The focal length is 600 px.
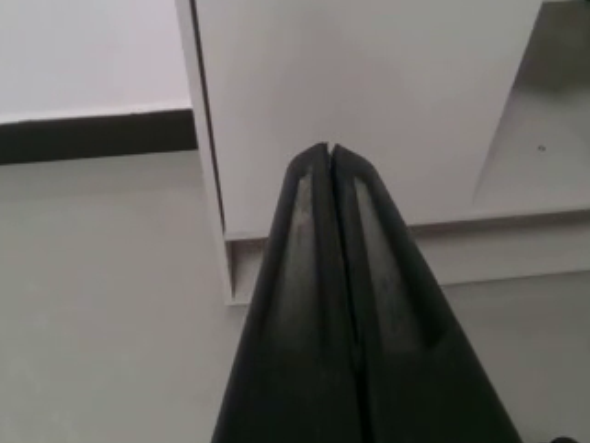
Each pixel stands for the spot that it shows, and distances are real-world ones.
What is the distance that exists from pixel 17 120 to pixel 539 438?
61.2cm

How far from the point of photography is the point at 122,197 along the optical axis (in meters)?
0.658

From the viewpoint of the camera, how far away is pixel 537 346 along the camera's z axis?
1.941 ft

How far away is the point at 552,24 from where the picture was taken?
645 millimetres

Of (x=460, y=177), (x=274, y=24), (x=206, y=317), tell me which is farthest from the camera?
(x=206, y=317)

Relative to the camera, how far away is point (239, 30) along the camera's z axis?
34.0 cm

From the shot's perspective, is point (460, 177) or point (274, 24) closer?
point (274, 24)

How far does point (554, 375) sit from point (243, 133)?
389 millimetres

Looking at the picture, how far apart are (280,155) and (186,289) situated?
23.6 centimetres

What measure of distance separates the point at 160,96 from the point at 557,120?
40.8 cm

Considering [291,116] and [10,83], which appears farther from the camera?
[10,83]

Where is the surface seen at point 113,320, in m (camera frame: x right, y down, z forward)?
(-0.181, 0.097, 0.585)

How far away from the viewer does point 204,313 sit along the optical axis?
592 mm

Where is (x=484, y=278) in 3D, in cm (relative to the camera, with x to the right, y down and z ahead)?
(19.3, 5.8, 61.9)

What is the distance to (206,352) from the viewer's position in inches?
22.49

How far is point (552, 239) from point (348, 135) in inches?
12.98

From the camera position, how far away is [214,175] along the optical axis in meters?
0.430

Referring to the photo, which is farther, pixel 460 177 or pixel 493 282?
pixel 493 282

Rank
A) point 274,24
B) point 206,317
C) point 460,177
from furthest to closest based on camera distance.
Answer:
point 206,317 → point 460,177 → point 274,24

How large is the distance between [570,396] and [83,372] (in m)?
0.456

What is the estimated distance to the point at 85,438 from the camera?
524mm

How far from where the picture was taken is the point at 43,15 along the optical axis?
552 millimetres

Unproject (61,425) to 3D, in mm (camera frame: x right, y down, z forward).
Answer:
(-209, 181, 529)
